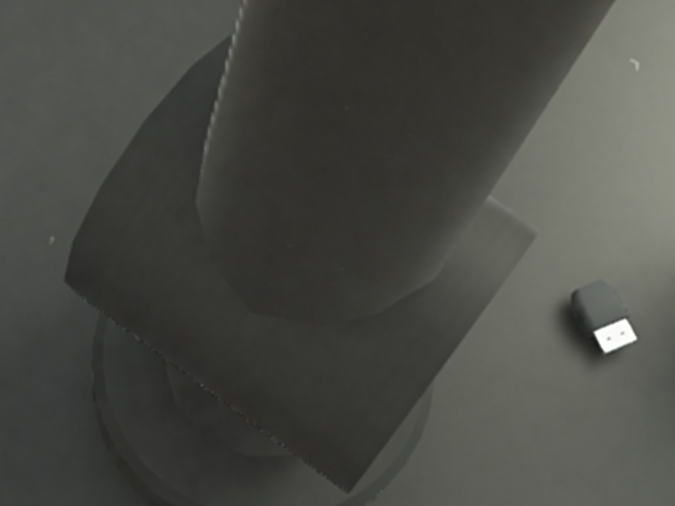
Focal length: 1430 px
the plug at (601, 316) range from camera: 57.3 cm
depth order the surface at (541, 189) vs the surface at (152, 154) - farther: The surface at (541, 189)
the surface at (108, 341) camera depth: 51.1 cm
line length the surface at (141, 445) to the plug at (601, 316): 19.2 cm
